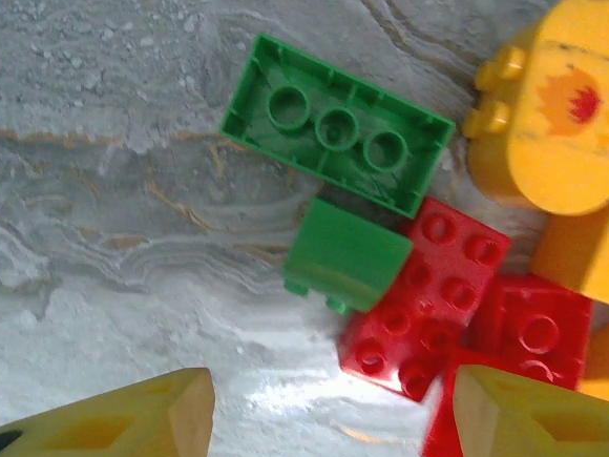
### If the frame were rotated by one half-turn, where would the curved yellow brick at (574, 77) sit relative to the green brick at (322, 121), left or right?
left

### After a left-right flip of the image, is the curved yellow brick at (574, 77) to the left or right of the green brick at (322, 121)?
left

